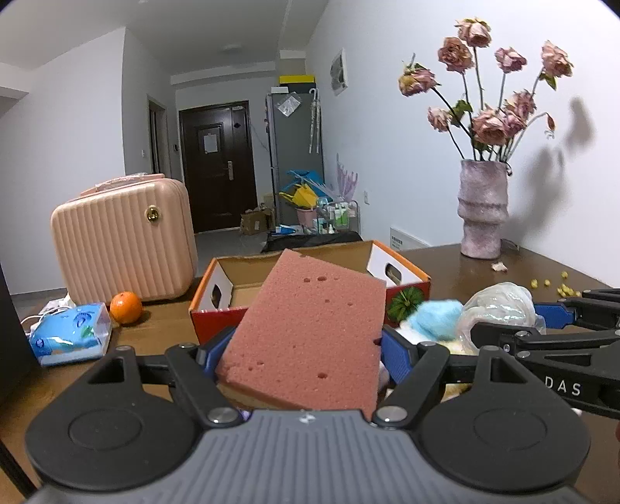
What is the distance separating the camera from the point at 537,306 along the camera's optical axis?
0.159 m

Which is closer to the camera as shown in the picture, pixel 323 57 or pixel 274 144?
pixel 323 57

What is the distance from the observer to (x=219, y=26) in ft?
7.871

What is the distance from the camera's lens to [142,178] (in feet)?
1.712

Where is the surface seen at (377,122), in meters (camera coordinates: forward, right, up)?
(1.619, 0.427, 0.846)

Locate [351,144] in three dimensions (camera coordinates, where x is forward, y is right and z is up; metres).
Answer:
(2.123, 0.336, 0.894)

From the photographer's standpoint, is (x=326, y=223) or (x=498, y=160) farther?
(x=326, y=223)

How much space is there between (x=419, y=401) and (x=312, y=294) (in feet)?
0.323

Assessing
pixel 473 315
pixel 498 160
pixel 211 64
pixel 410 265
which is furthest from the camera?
pixel 211 64

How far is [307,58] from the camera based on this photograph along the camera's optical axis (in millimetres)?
2997

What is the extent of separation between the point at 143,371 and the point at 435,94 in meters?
1.315

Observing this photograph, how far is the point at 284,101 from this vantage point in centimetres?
277.6

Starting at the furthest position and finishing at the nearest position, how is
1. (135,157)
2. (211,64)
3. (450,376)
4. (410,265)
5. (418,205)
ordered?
(211,64) > (135,157) > (418,205) > (410,265) > (450,376)

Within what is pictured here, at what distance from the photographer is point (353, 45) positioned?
1.664m

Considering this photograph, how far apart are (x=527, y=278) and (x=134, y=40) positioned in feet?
12.194

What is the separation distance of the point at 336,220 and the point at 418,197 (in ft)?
2.660

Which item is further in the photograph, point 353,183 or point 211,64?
point 211,64

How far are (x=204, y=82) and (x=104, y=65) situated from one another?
2.319 m

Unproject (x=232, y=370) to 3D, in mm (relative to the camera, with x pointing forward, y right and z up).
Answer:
(110, -31, -45)

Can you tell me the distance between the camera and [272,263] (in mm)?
578

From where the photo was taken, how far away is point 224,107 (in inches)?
165.44

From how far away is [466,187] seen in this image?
614 millimetres

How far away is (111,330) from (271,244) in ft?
3.214
